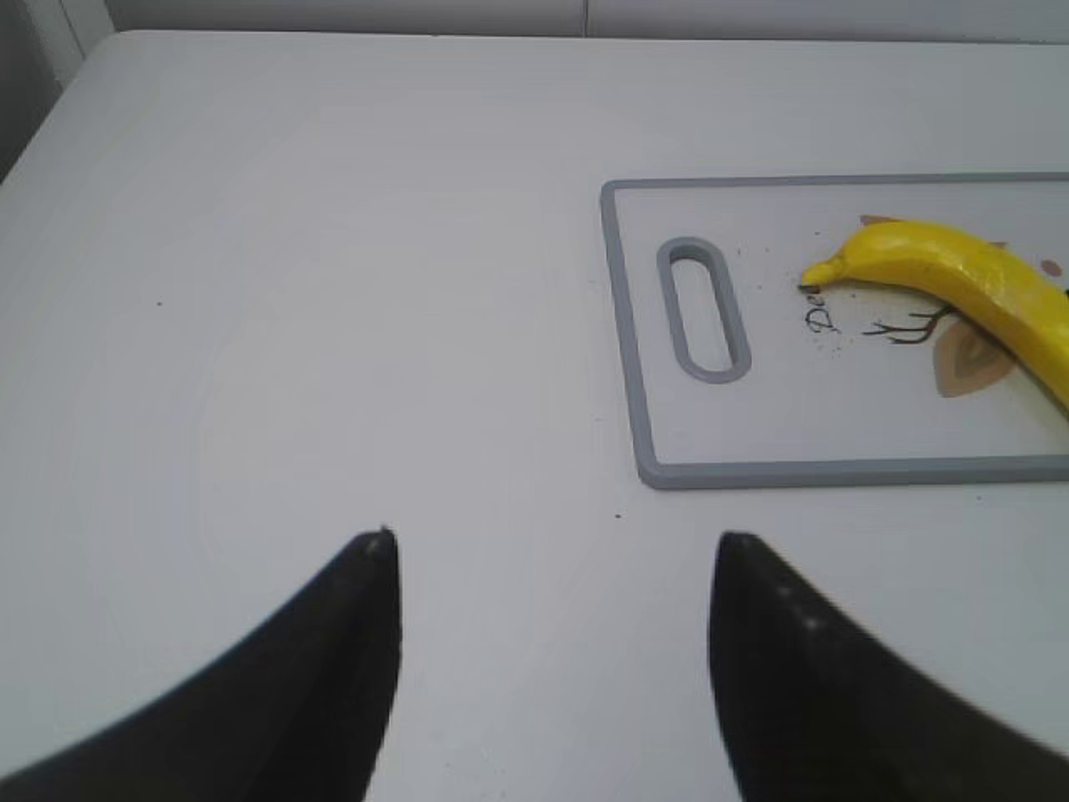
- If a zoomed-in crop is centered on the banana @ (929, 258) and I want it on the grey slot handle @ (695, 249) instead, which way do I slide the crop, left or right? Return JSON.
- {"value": "left"}
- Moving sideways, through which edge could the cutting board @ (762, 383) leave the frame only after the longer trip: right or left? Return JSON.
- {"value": "left"}
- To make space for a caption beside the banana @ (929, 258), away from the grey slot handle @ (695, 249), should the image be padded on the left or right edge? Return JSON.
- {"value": "right"}
